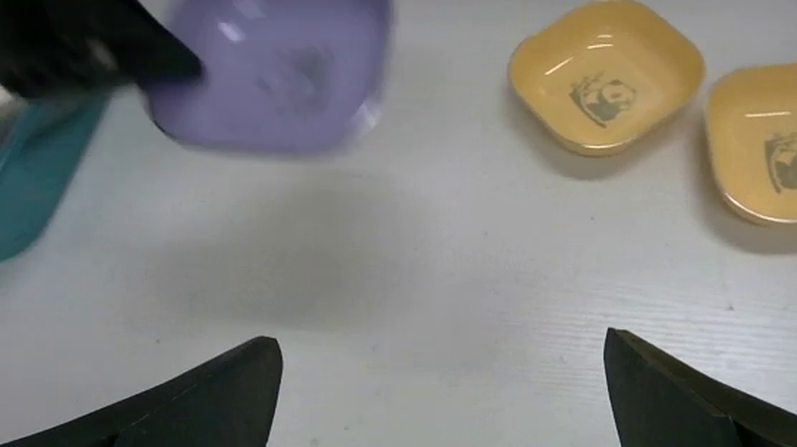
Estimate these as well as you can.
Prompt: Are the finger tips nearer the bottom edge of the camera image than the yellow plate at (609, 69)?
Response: yes

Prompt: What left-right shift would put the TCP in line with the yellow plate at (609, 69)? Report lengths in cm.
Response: 14.1 centimetres right

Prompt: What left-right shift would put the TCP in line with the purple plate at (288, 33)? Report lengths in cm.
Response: 10.5 centimetres left

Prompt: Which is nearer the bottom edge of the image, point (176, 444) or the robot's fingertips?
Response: point (176, 444)

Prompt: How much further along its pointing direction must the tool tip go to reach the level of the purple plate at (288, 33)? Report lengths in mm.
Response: 271 millimetres

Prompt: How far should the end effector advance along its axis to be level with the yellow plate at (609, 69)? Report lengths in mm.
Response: 388 millimetres

